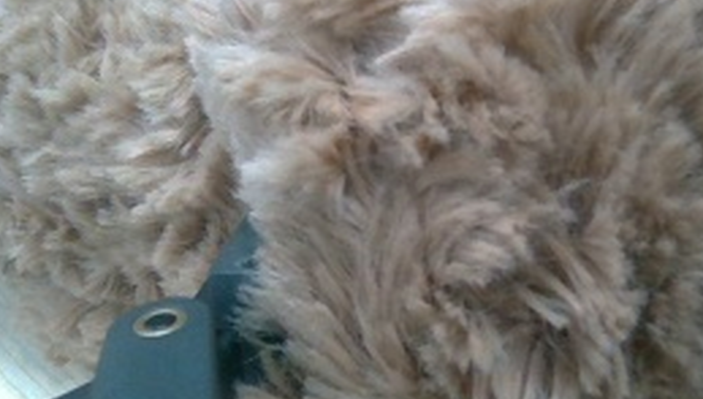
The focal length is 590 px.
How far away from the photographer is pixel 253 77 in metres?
0.075

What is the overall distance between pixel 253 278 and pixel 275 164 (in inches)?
0.64

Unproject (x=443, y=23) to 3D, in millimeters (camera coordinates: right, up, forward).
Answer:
(11, 21, 67)

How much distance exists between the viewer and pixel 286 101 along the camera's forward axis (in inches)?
2.88

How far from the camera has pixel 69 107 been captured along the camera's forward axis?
121mm

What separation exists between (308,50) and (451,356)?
0.134 ft

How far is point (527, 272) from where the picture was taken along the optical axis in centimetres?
6.6

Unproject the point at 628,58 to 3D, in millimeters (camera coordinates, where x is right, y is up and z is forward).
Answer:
(32, 16, 65)

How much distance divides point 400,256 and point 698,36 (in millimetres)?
43

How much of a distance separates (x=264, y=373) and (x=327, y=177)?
1.10 inches

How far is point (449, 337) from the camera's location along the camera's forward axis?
68mm

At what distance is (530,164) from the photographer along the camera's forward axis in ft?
0.216

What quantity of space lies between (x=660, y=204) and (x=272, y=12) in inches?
2.10

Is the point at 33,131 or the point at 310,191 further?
the point at 33,131

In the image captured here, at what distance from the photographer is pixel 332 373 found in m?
0.074

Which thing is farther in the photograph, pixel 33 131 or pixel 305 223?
pixel 33 131

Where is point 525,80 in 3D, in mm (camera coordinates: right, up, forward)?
(20, 14, 66)

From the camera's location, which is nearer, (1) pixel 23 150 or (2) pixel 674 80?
(2) pixel 674 80

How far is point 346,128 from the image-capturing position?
0.230 feet

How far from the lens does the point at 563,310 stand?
0.215 ft

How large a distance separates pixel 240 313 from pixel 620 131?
53 millimetres
